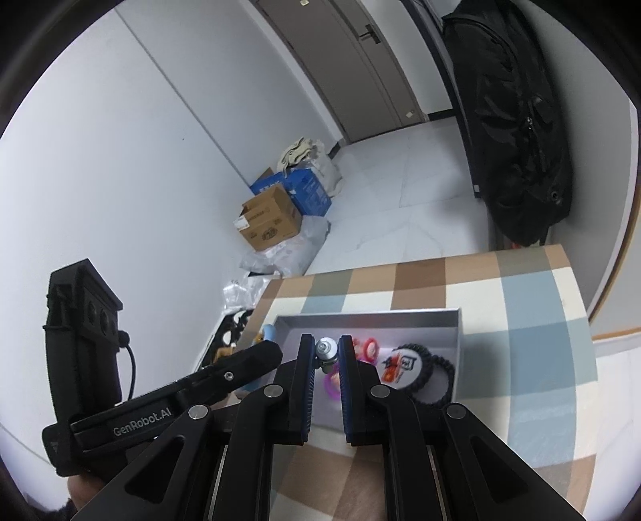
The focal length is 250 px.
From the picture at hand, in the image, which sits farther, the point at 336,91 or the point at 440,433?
the point at 336,91

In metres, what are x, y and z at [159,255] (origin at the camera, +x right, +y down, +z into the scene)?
(-0.694, -0.094, 0.851)

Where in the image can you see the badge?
(400, 366)

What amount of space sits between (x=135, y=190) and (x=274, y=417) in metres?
1.104

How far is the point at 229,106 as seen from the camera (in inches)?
45.16

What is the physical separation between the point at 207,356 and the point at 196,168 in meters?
0.884

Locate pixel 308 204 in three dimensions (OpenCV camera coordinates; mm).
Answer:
(-102, -399, 1284)

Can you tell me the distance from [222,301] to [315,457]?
1.039 meters

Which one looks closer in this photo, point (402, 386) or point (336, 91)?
point (402, 386)

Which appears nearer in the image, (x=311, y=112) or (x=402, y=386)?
(x=402, y=386)

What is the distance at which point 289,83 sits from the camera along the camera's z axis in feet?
5.439

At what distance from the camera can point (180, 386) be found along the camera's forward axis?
85mm

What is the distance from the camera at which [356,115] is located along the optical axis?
1.979 metres

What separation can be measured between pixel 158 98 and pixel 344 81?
1.659m

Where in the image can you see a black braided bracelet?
[438,379]

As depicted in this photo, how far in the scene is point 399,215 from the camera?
3.545ft

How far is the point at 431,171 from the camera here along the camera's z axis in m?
1.200

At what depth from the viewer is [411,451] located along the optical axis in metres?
0.050

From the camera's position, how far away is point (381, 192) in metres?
1.291
